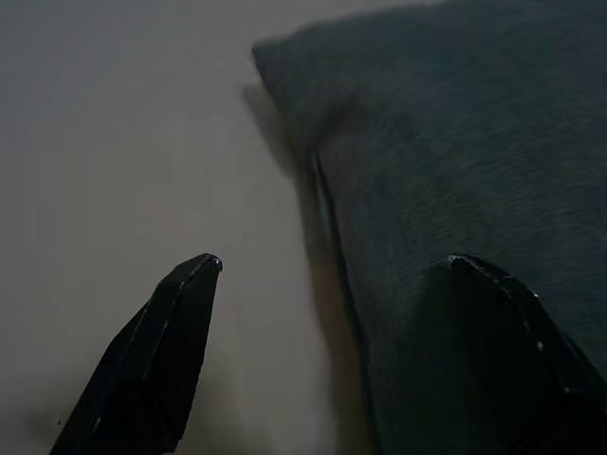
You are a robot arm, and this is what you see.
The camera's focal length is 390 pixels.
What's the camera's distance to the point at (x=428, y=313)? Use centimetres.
10.9 centimeters.
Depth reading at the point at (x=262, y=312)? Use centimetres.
15.3 centimeters.
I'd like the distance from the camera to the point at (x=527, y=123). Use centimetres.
12.4 centimeters.
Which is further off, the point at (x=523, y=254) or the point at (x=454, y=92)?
The point at (x=454, y=92).
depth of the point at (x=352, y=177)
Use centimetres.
14.8 centimeters.
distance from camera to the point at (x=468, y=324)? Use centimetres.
9.9 centimeters.
